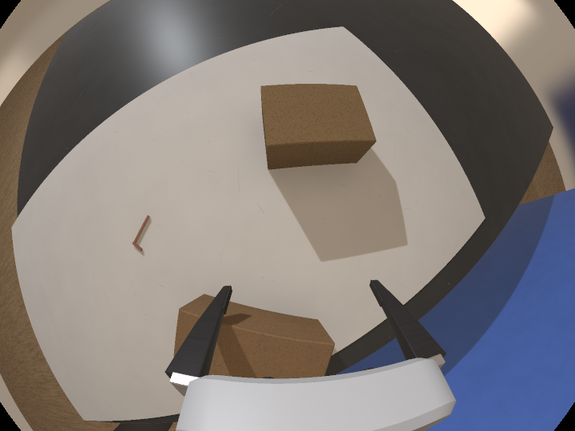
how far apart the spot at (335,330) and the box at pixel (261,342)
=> Estimated: 0.08 m.
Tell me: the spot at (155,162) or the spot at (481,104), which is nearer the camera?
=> The spot at (155,162) is nearer.
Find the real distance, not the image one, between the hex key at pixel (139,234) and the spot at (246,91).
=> roughly 0.18 m
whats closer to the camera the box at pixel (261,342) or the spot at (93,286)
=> The box at pixel (261,342), it seems.
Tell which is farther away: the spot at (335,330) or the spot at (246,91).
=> Probably the spot at (246,91).
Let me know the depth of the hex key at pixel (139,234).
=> 0.17 m.
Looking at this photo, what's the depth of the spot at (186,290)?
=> Around 0.16 m.
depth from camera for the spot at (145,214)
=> Close to 0.17 m.
